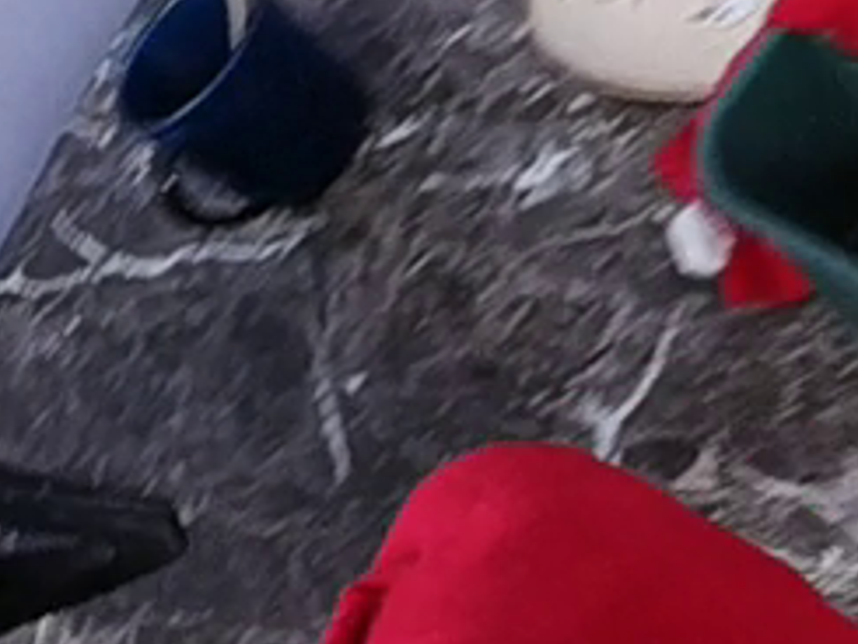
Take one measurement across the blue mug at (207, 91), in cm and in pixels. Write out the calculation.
Actual size ≈ 11.3 cm
Edges: (145, 32), (318, 195)
Size in the image = √((318 − 145)² + (195 − 32)²) = 238 px
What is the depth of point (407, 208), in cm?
50.8
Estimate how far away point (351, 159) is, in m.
0.548
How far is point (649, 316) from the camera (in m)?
0.407
